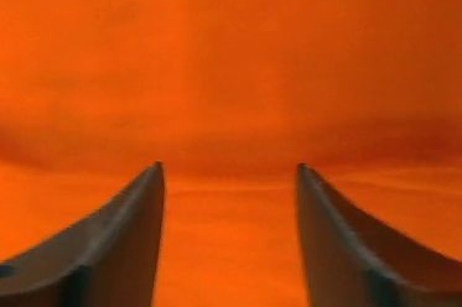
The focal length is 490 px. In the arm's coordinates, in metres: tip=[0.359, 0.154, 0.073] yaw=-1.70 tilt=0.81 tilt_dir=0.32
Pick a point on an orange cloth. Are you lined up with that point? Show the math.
Orange cloth: pixel (431, 51)
Where the gripper would land if lowered vertically: (286, 142)
Offset right in the image ≈ 0.054 m
Offset up in the image ≈ 0.038 m
Image right, in the arm's axes = (cos(yaw), sin(yaw)) = (cos(-1.70), sin(-1.70)) = (-0.129, -0.992)
Image up, in the arm's axes = (-sin(yaw), cos(yaw)) = (0.992, -0.129)
Move = offset right · image right + offset up · image up = 0.054 · (-0.129, -0.992) + 0.038 · (0.992, -0.129) = (0.031, -0.058) m
Goal = tip + move = (0.359, 0.154) + (0.031, -0.058) = (0.390, 0.096) m
Length of the move = √(0.031² + (-0.058)²) = 0.066 m
Lined up (within 0.02 m)? 0.066 ≥ 0.02, so no
